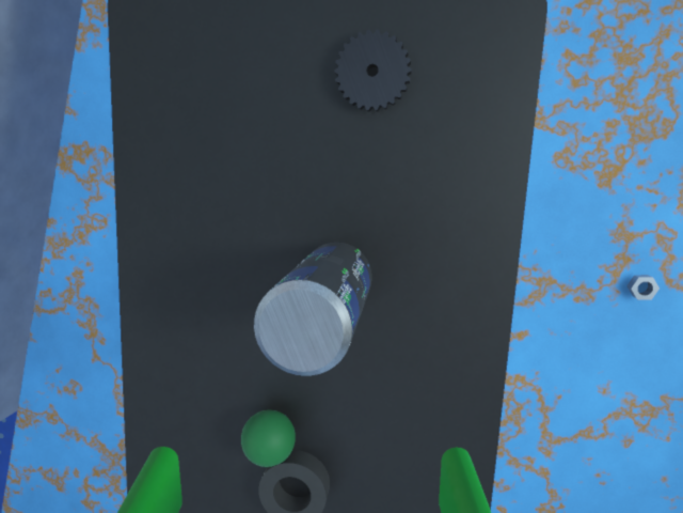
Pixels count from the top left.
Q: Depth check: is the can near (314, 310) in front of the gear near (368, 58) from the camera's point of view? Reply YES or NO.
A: YES
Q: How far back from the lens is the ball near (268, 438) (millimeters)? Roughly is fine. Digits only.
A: 389
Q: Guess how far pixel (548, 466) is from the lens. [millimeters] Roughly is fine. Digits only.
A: 404
